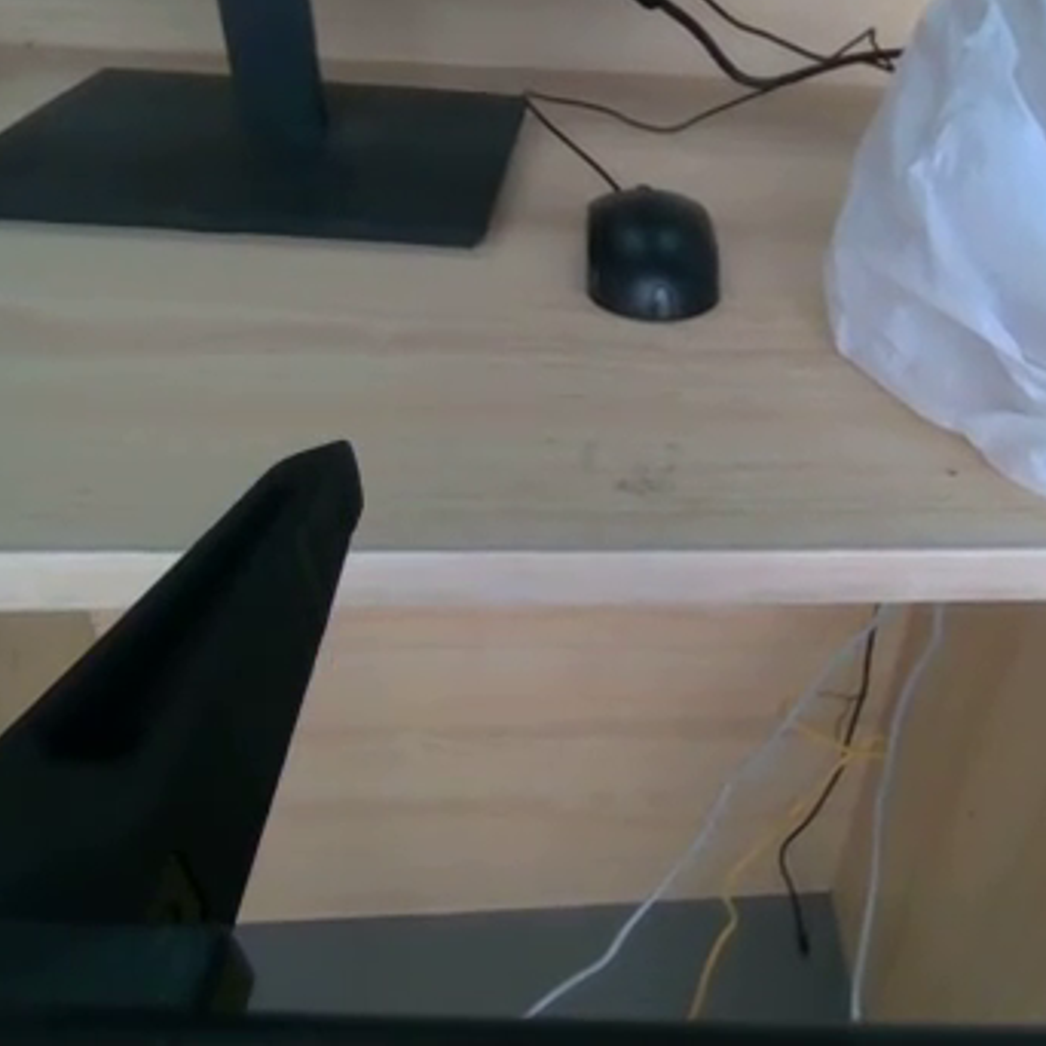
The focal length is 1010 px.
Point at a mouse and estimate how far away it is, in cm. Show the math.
Pixel: (652, 230)
Edges: (588, 253), (717, 253)
Apparent size = 717 - 588 = 129 px
Real size ~ 4.9 cm
Depth = focal length * real size / apparent size = 1010 * 4.9 / 129 = 38.4 cm
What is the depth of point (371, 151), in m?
0.47
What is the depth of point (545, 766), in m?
1.04
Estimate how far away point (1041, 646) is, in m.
0.71
